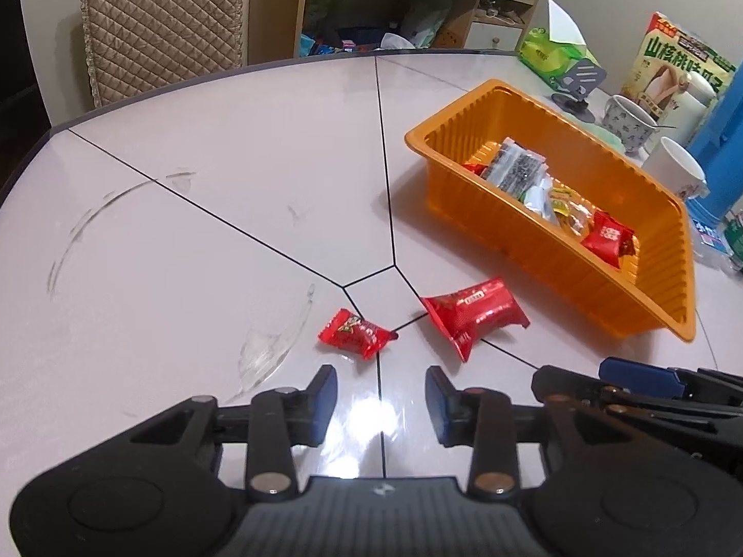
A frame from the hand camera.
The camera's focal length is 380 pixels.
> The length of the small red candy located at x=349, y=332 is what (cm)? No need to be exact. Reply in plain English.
End to end, the small red candy located at x=349, y=332 spans about 4 cm.
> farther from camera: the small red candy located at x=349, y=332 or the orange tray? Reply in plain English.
Between the small red candy located at x=349, y=332 and the orange tray, the one lying at greater depth is the orange tray.
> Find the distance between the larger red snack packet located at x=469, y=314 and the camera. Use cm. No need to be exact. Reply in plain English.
From the lens, the larger red snack packet located at x=469, y=314 is about 24 cm away.
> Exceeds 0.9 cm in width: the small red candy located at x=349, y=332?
Yes.
